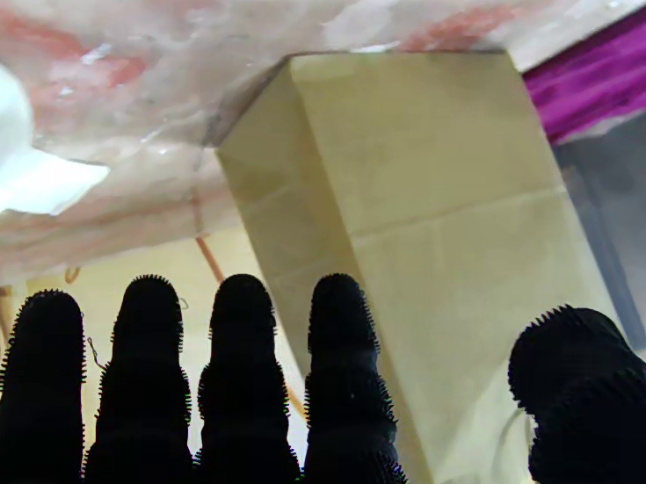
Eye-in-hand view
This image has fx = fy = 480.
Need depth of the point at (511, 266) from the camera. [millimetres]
317 millimetres
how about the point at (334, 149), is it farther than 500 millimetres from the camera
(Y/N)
N
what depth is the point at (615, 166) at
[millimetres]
1012 millimetres
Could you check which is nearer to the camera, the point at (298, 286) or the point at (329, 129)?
the point at (329, 129)
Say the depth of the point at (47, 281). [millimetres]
533 millimetres
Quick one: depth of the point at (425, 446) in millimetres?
251 millimetres
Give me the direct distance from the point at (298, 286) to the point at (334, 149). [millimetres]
94 millimetres
